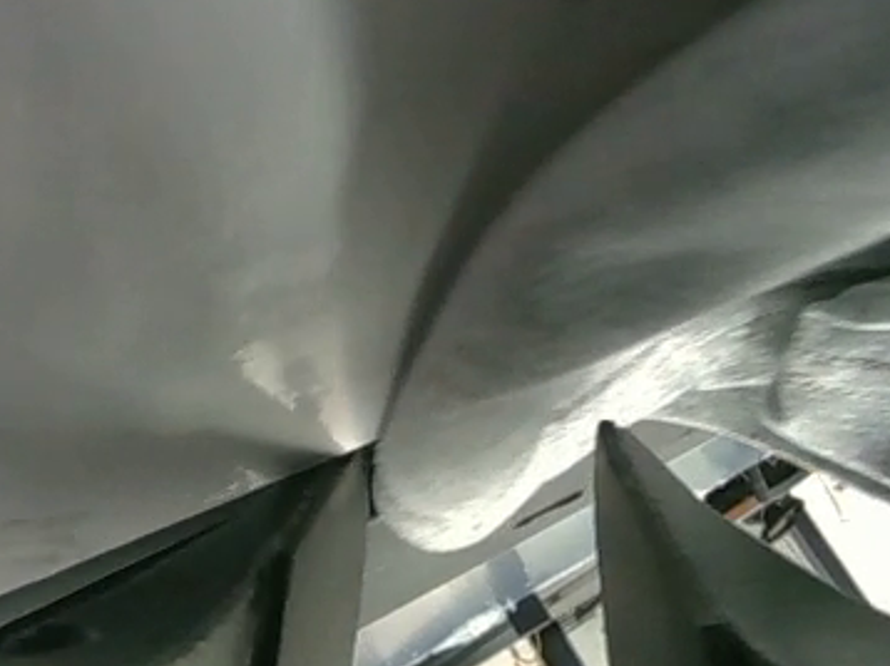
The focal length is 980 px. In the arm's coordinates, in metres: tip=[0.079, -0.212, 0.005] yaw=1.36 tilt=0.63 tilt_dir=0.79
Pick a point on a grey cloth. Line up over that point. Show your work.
Grey cloth: at (752, 257)
Going straight down, the gripper lands at: (475, 446)
Error right in the picture ≈ 0.024 m
Error up in the picture ≈ 0.065 m
Picture right, in the arm's axes = (cos(yaw), sin(yaw)) = (cos(1.36), sin(1.36)) = (0.209, 0.978)
Picture up, in the arm's axes = (-sin(yaw), cos(yaw)) = (-0.978, 0.209)
Move = error right × picture right + error up × picture up = 0.024 × (0.209, 0.978) + 0.065 × (-0.978, 0.209) = (-0.059, 0.037) m
Target = tip + move = (0.079, -0.212) + (-0.059, 0.037) = (0.020, -0.175) m
Distance to move = √((-0.059)² + 0.037²) = 0.070 m
Lined up before moving (within 0.02 m)? 0.070 ≥ 0.02, so no
